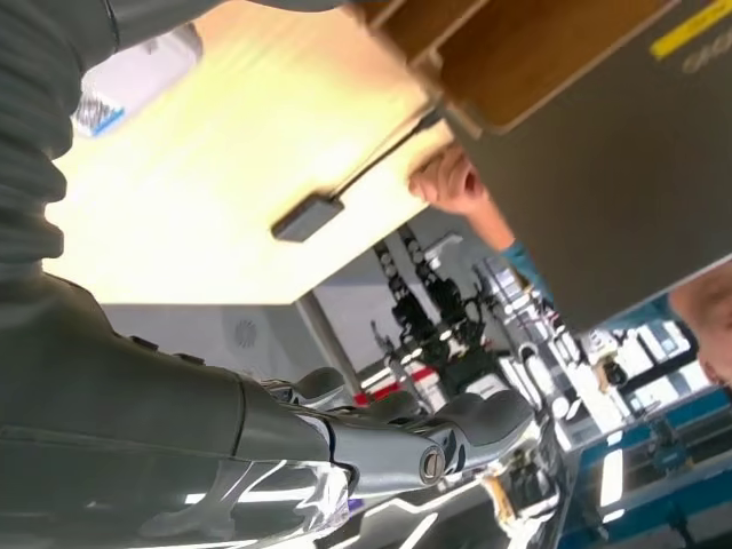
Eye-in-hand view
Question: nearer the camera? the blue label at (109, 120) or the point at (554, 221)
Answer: The blue label at (109, 120) is nearer the lens.

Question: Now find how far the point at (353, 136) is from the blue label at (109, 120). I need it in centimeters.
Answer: It comes to 22.0 centimeters.

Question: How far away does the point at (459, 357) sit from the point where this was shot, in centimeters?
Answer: Maybe 235.6 centimeters.

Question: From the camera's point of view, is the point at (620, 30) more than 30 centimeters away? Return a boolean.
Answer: false

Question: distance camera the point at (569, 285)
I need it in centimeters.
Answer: It's roughly 30.6 centimeters from the lens.

